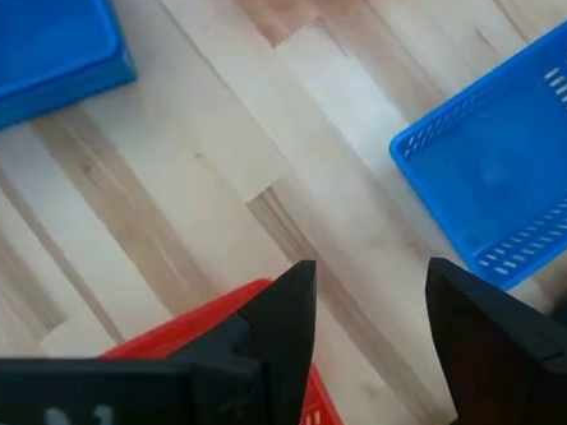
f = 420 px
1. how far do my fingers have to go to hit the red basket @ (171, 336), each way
Left 12.4 cm, down 12.8 cm and forward 13.9 cm
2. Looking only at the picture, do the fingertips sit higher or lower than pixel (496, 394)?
Higher
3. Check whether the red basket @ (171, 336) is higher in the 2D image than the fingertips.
No
